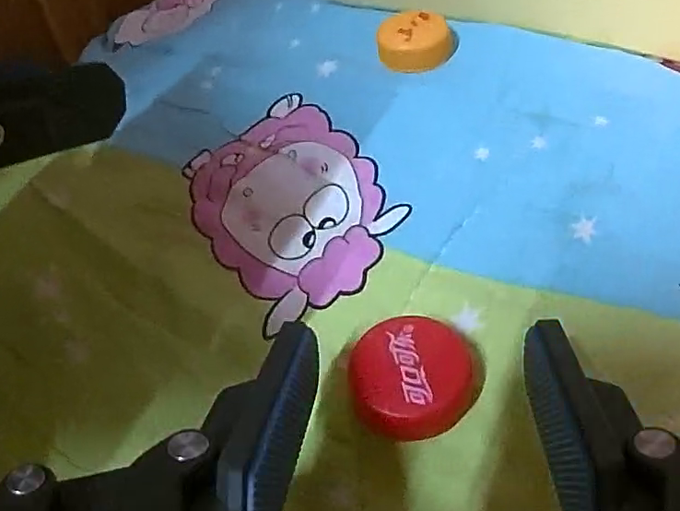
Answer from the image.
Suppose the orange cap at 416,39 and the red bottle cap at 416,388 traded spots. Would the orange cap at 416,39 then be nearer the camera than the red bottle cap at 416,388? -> yes
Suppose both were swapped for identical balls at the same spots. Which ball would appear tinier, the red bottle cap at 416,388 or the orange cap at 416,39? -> the orange cap
